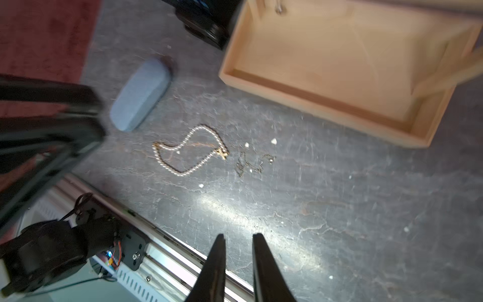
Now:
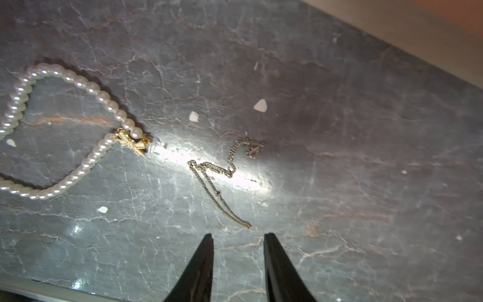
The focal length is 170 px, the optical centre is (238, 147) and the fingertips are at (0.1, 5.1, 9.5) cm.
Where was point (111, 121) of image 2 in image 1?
[216, 145]
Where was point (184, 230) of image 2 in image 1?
[235, 202]
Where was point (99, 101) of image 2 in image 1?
[214, 137]
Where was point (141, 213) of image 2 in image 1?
[217, 189]
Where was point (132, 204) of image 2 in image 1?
[214, 184]
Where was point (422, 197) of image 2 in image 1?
[367, 194]
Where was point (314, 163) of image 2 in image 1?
[300, 169]
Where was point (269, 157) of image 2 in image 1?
[278, 164]
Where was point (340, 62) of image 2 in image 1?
[305, 125]
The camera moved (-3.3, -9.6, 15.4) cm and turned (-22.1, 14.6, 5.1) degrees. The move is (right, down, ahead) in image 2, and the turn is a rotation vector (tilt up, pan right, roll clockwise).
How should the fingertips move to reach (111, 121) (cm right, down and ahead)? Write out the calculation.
Same point in image 1: (216, 145)
Lens distortion: small
Corrected for the turn = (216, 145) rotated by (22.1, -14.6, -5.1) degrees = (161, 77)
Disparity in x = 161 - 111 = 50 px
Pixels from centre = 161 - 238 = -77 px
Depth = (focal length * move right - pixels from centre * move ahead) / disparity = (170 * (-3.3) - (-77) * 15.4) / 50 = (-561 - (-1185.8)) / 50 = 624.8 / 50 = 12.5 cm
Right of the camera = (x - centre x) * depth / focal length = (111 - 238) * 12.5 / 170 = -9.3 cm
Down from the camera = (y - centre y) * depth / focal length = (121 - 147) * 12.5 / 170 = -1.9 cm
From the fingertips = (right, down, depth) - fingertips = (-9.3, -1.9, 12.5) - (0.1, 5.1, 9.5) = (-9.4, -7.0, 3.0) cm
Between the fingers? no
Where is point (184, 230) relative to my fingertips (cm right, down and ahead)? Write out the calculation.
Same point in image 1: (235, 202)
Lens distortion: small
Corrected for the turn = (235, 202) rotated by (22.1, -14.6, -5.1) degrees = (193, 137)
Disparity in y = 137 - 230 = -93 px
Pixels from centre = 137 - 147 = -10 px
Depth = (focal length * move down - pixels from centre * move ahead) / disparity = (170 * (-9.6) - (-10) * 15.4) / (-93) = (-1632 - (-154)) / (-93) = -1478 / (-93) = 15.9 cm
Right of the camera ≈ -5.0 cm
Down from the camera ≈ 7.2 cm
From the fingertips = (right, down, depth) - fingertips = (-5.0, 7.2, 15.9) - (0.1, 5.1, 9.5) = (-5.1, 2.1, 6.4) cm
Between the fingers? no
